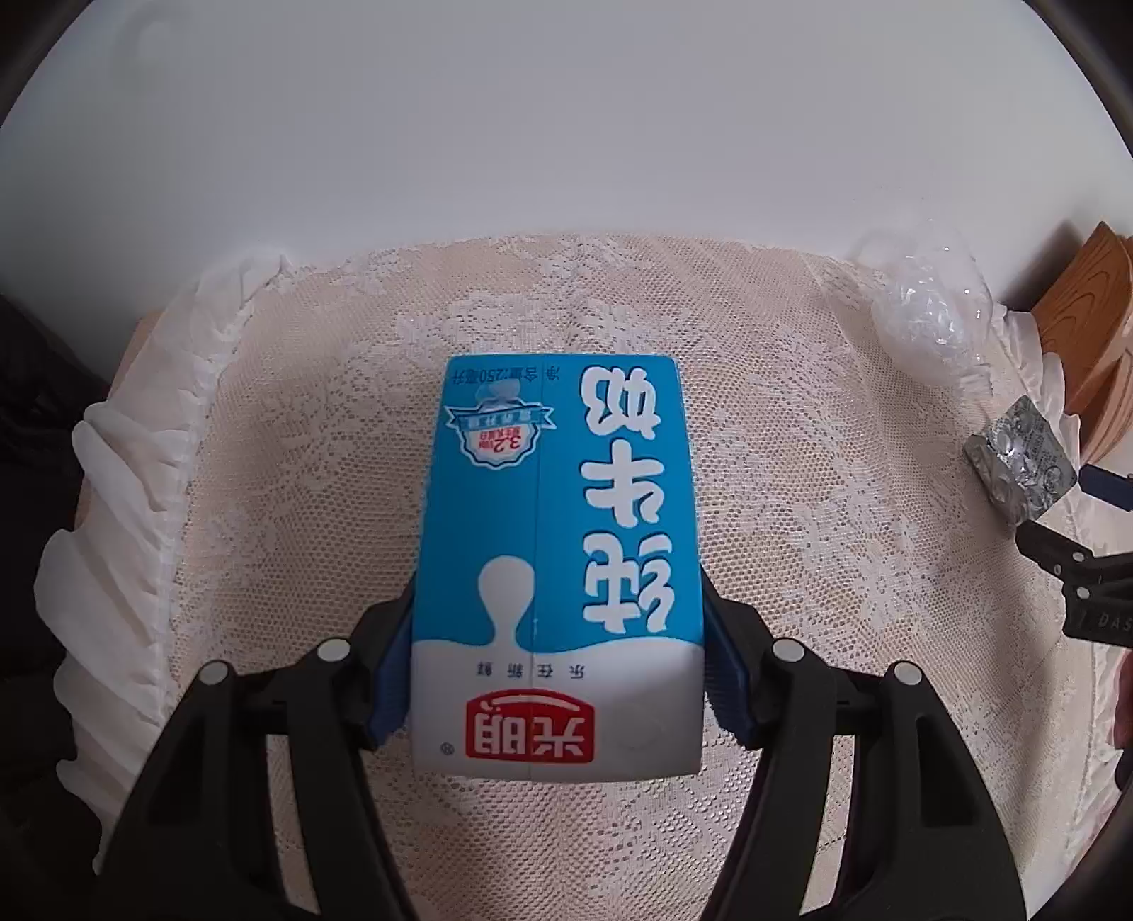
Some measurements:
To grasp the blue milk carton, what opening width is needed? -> Probably around 5.8 cm.
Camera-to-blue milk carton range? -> 8.0 cm, roughly.
